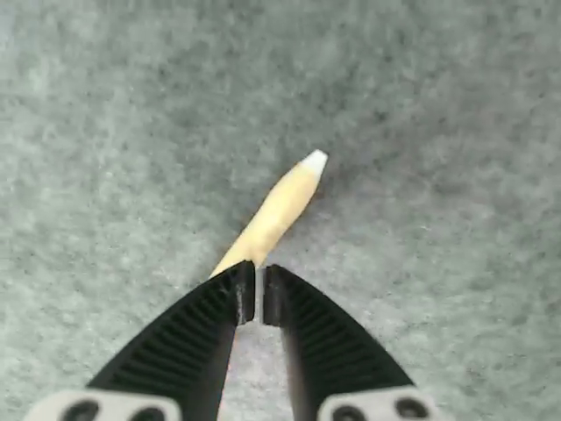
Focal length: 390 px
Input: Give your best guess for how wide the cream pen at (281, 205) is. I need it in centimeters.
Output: approx. 1.2 cm
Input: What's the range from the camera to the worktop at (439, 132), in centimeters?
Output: approx. 11.7 cm
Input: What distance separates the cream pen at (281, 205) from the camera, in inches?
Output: approx. 4.9 in
